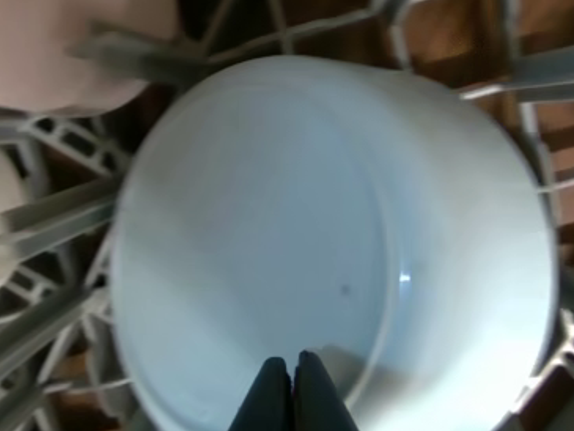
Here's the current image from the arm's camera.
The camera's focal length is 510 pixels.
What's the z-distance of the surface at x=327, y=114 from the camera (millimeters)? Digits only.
106
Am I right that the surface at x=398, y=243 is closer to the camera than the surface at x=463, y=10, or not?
Yes.
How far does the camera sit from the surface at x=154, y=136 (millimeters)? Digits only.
130
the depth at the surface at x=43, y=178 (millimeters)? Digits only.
208
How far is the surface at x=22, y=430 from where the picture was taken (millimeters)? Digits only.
233
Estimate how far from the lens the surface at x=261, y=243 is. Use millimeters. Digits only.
112
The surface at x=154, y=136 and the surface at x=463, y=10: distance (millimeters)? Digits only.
127
